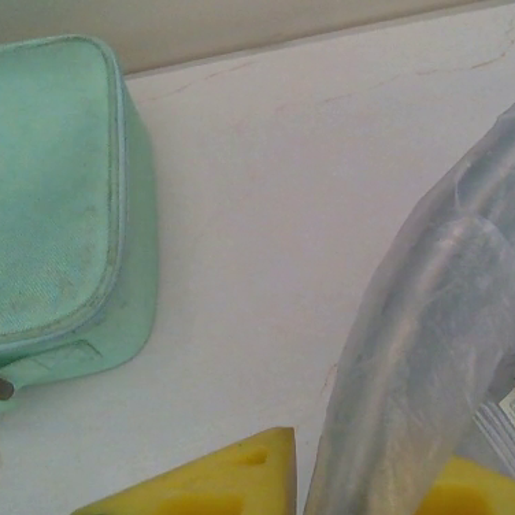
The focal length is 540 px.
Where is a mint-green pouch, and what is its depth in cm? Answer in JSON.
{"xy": [17, 278], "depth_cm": 29.3}
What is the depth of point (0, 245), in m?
0.30
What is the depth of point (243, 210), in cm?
41.3
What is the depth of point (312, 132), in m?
0.45
